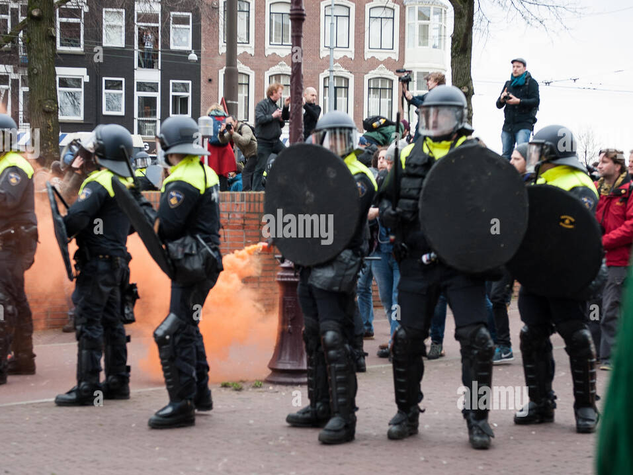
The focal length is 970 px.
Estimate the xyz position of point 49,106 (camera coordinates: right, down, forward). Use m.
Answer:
(-4.48, -2.19, 16.20)

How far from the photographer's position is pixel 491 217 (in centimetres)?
624

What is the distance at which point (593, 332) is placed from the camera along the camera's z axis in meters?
10.4

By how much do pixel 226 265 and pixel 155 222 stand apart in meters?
3.54

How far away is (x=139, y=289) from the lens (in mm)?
11163

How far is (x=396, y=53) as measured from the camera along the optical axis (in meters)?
53.5

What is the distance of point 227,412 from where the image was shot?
764 cm

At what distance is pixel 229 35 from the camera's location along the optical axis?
48.0 ft

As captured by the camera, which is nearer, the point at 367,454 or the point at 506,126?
the point at 367,454

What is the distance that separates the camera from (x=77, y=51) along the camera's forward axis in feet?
149

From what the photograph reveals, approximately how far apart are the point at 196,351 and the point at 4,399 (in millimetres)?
1907

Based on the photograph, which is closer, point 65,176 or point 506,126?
point 65,176

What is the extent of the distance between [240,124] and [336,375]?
29.6 ft

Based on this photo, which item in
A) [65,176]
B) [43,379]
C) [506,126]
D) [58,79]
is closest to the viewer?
[43,379]

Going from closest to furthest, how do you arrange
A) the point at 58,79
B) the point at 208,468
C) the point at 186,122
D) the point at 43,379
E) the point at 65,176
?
1. the point at 208,468
2. the point at 186,122
3. the point at 43,379
4. the point at 65,176
5. the point at 58,79

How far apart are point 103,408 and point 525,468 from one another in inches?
138

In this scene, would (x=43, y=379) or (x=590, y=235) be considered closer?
(x=590, y=235)

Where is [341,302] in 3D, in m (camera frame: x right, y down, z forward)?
(0.18, 0.45, 6.77)

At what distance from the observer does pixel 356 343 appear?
818cm

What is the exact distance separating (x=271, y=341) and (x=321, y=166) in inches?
167

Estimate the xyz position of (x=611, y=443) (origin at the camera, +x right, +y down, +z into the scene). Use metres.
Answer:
(0.52, 0.37, 1.72)

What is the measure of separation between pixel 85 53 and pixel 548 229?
138 feet

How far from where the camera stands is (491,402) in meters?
7.04
